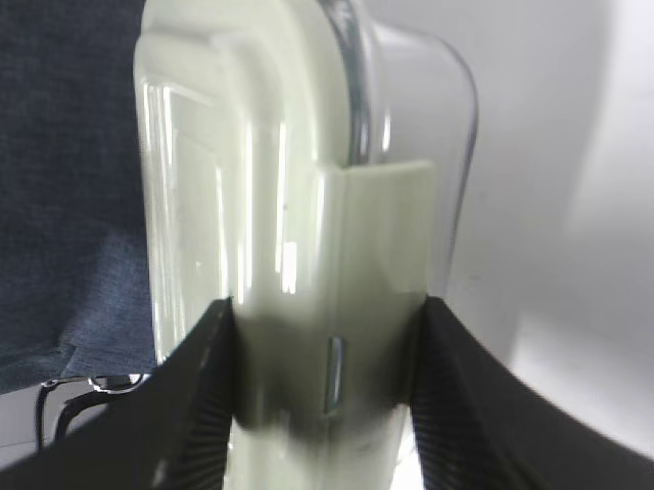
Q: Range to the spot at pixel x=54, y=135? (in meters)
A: 0.19 m.
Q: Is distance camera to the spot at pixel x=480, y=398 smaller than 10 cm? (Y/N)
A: Y.
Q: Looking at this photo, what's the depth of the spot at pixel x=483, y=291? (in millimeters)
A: 141 mm.
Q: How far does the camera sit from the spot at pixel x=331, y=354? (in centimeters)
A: 10 cm.
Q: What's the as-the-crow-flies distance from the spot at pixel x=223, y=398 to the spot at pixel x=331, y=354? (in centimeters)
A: 2 cm.
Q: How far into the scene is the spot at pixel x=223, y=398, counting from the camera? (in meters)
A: 0.09 m.
